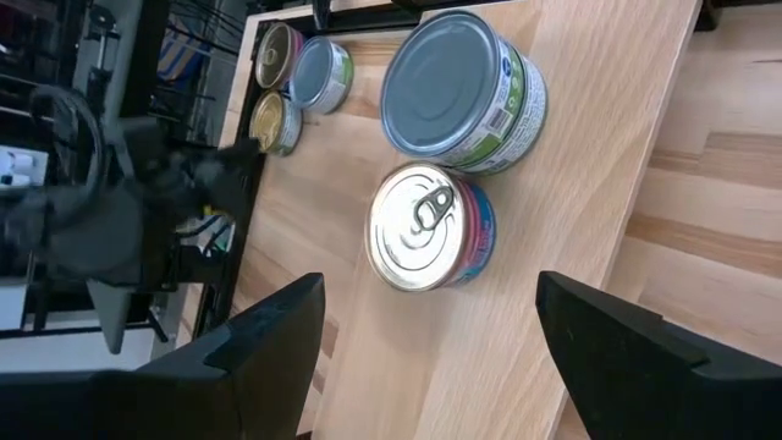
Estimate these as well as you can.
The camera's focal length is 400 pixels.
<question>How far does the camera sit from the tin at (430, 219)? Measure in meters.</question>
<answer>Estimated at 0.248 m.</answer>
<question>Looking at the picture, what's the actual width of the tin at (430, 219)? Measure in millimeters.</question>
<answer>That'd be about 87 mm.</answer>
